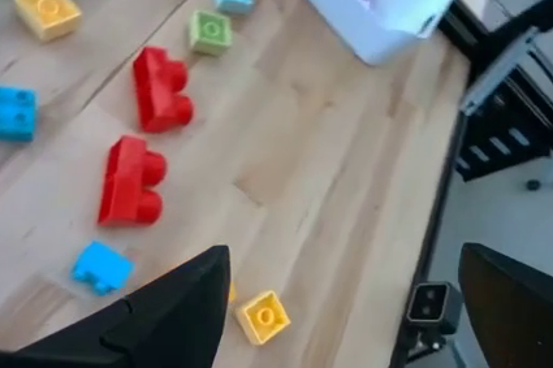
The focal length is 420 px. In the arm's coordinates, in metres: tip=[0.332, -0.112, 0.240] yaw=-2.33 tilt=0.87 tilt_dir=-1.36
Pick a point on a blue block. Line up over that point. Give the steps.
Blue block: pixel (4, 113)
Where the gripper would land: (133, 306)
Offset right in the picture ≈ -0.102 m
Offset up in the picture ≈ 0.120 m
Picture right, in the arm's axes = (cos(yaw), sin(yaw)) = (cos(-2.33), sin(-2.33)) = (-0.688, -0.725)
Picture up, in the arm's axes = (-sin(yaw), cos(yaw)) = (0.725, -0.688)
Move = offset right · picture right + offset up · picture up = -0.102 · (-0.688, -0.725) + 0.120 · (0.725, -0.688) = (0.157, -0.009) m
Target = tip + move = (0.332, -0.112) + (0.157, -0.009) = (0.489, -0.121) m
Distance to move = √(0.157² + (-0.009)²) = 0.157 m
Lined up to begin with (within 0.02 m)? 0.157 ≥ 0.02, so no
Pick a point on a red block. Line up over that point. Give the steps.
Red block: pixel (160, 74)
Where the gripper would land: (133, 306)
Offset right in the picture ≈ -0.009 m (measured in the arm's xy plane; from this camera angle, the point appears right of the landing spot)
Offset up in the picture ≈ 0.178 m
Picture right, in the arm's axes = (cos(yaw), sin(yaw)) = (cos(-2.33), sin(-2.33)) = (-0.688, -0.725)
Picture up, in the arm's axes = (-sin(yaw), cos(yaw)) = (0.725, -0.688)
Move = offset right · picture right + offset up · picture up = -0.009 · (-0.688, -0.725) + 0.178 · (0.725, -0.688) = (0.135, -0.116) m
Target = tip + move = (0.332, -0.112) + (0.135, -0.116) = (0.467, -0.228) m
Distance to move = √(0.135² + (-0.116)²) = 0.178 m
Lined up to begin with (within 0.02 m)? 0.178 ≥ 0.02, so no
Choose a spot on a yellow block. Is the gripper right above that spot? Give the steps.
Yellow block: pixel (48, 9)
Where the gripper would land: (133, 306)
Offset right in the picture ≈ -0.092 m
Offset up in the picture ≈ 0.212 m
Picture right, in the arm's axes = (cos(yaw), sin(yaw)) = (cos(-2.33), sin(-2.33)) = (-0.688, -0.725)
Picture up, in the arm's axes = (-sin(yaw), cos(yaw)) = (0.725, -0.688)
Move = offset right · picture right + offset up · picture up = -0.092 · (-0.688, -0.725) + 0.212 · (0.725, -0.688) = (0.217, -0.079) m
Target = tip + move = (0.332, -0.112) + (0.217, -0.079) = (0.549, -0.191) m
Distance to move = √(0.217² + (-0.079)²) = 0.231 m
Lined up (within 0.02 m)? 0.231 ≥ 0.02, so no
